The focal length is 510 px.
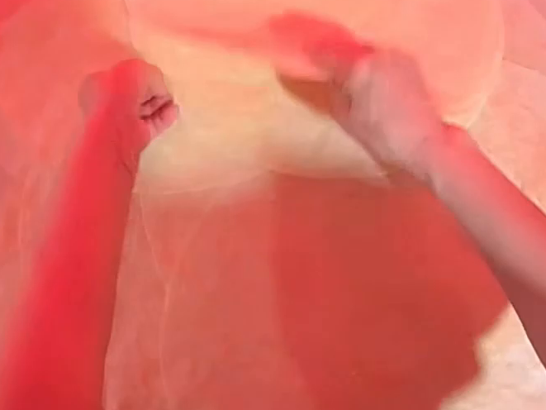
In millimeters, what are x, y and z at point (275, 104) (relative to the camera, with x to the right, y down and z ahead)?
(3, -87, 435)

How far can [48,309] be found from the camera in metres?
0.248

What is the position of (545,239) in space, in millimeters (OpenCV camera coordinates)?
(181, 21, 299)

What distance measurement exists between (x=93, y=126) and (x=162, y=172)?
117mm

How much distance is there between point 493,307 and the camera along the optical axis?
0.414 meters

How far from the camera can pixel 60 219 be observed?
0.897ft

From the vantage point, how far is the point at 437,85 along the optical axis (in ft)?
1.482

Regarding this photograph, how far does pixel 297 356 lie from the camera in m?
0.396

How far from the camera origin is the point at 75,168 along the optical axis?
0.288 m

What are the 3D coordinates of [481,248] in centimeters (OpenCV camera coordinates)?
(14.2, 2.8, 32.2)

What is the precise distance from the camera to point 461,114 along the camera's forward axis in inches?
17.52

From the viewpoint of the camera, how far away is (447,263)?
1.374 feet

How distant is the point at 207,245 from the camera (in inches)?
16.20
